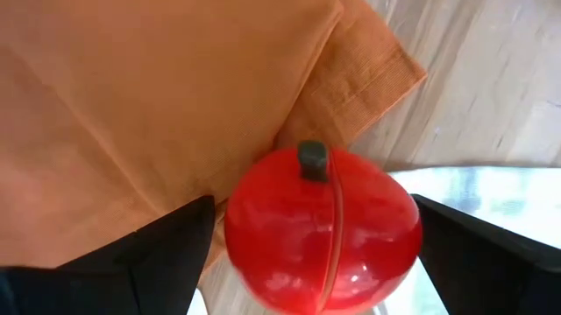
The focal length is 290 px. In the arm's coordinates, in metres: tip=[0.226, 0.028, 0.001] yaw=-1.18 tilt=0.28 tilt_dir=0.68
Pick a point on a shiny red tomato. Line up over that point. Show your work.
Shiny red tomato: at (322, 229)
Spot straight below the gripper: (313, 206)
Gap right in the picture ≈ 0.002 m
Gap up in the picture ≈ 0.005 m, after correcting for the viewing angle (in raw pixels, the point is below the landing spot)
Picture right, in the arm's axes = (cos(yaw), sin(yaw)) = (cos(-1.18), sin(-1.18)) = (0.381, -0.925)
Picture up, in the arm's axes = (-sin(yaw), cos(yaw)) = (0.925, 0.381)
Move = gap right · picture right + gap up · picture up = 0.002 · (0.381, -0.925) + 0.005 · (0.925, 0.381) = (0.005, 0.000) m
Target = tip + move = (0.226, 0.028) + (0.005, 0.000) = (0.231, 0.028) m
Distance to move = √(0.005² + 0.000²) = 0.005 m
Lined up before moving (within 0.02 m)? 0.005 < 0.02, so yes
